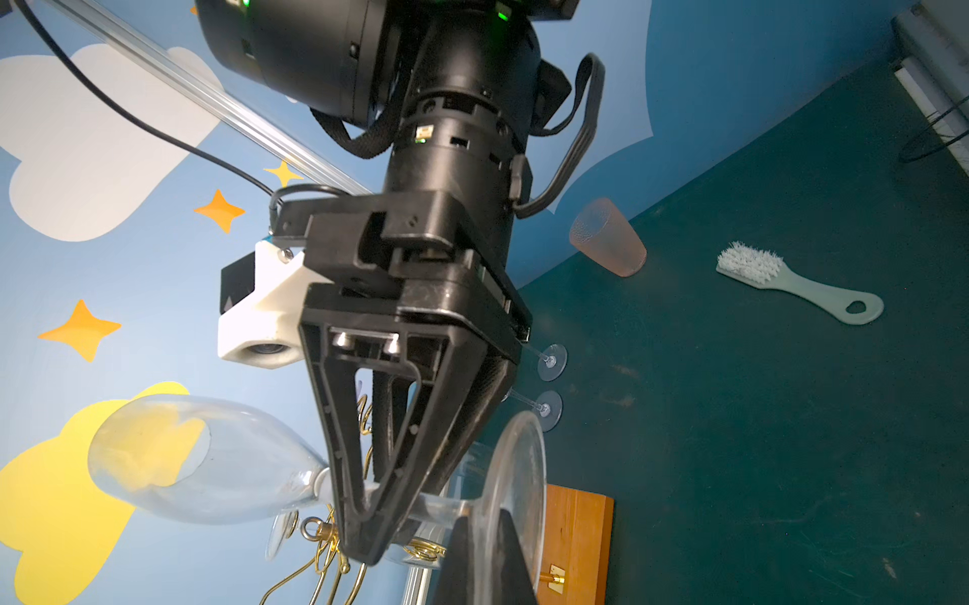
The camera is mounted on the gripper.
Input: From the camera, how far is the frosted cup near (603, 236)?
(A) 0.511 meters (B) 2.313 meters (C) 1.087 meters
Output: A
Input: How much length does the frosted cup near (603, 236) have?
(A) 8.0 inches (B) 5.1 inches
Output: B
